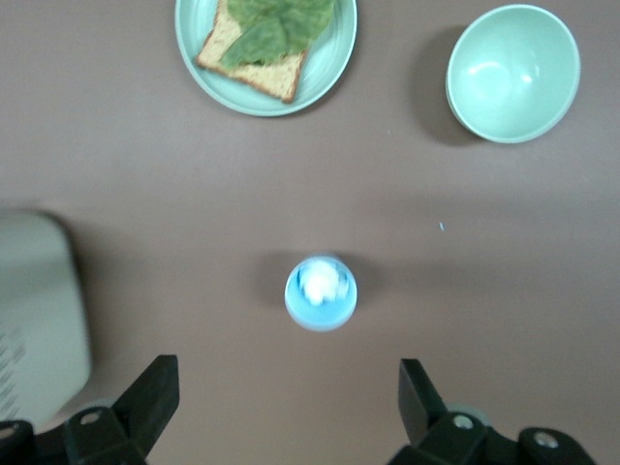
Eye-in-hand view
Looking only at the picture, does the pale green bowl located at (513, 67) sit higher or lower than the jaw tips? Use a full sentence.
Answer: In the picture, the pale green bowl located at (513, 67) appears higher than the jaw tips.
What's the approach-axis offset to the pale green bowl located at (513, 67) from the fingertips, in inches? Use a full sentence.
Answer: Depth-wise, along the approach, the pale green bowl located at (513, 67) lies in front of the fingers by 11.0 in.
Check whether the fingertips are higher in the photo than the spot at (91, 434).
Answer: Yes.
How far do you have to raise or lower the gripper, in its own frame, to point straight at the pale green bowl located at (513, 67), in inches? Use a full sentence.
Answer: The up/down offset of the pale green bowl located at (513, 67) from the tool axis, in the gripper's frame, is 9.1 in up.
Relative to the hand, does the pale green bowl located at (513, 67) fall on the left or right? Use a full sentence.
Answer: Relative to the gripper, the pale green bowl located at (513, 67) is on the right.
